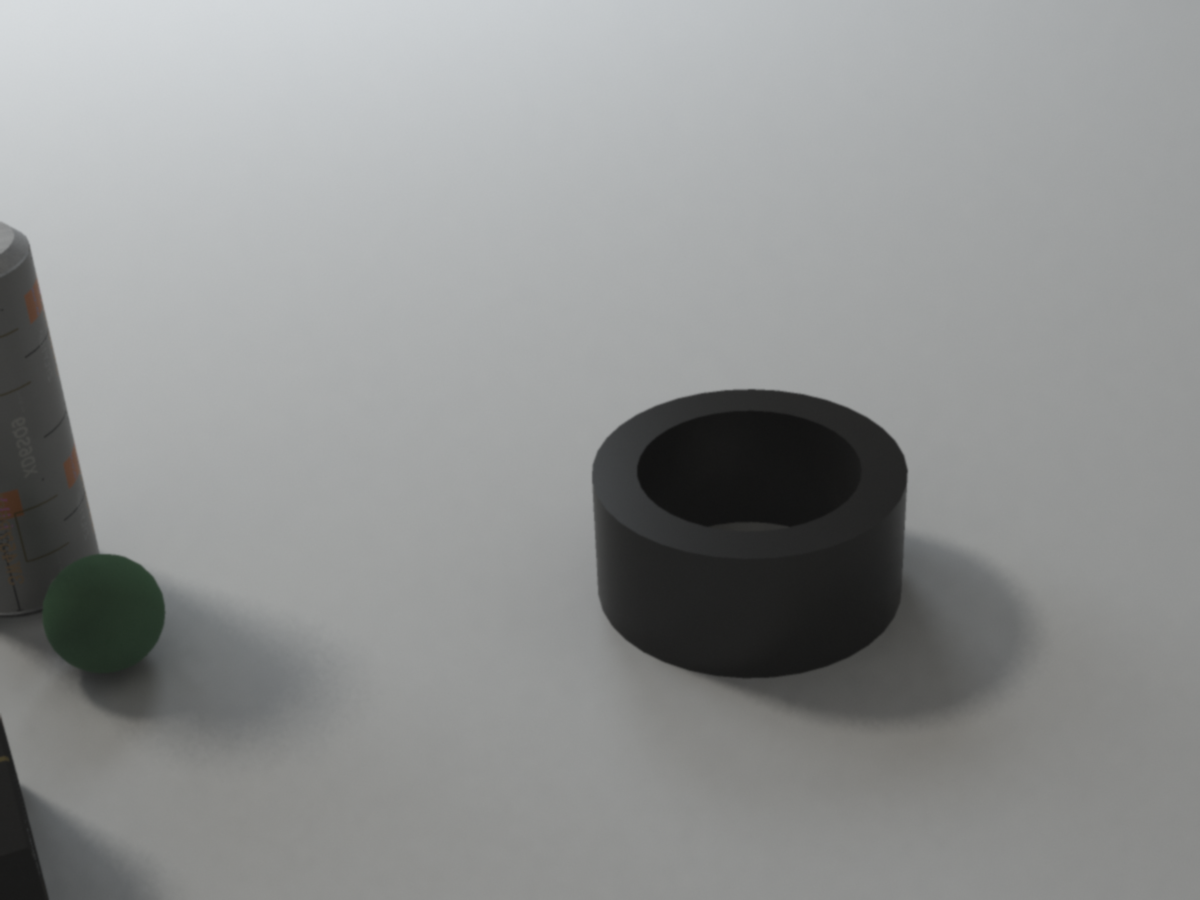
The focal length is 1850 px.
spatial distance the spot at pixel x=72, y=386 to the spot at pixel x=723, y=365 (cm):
27.9
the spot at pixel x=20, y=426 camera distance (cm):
61.6
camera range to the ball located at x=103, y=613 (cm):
60.0
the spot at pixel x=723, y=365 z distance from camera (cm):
78.5
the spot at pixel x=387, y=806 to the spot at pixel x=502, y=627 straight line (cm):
9.3
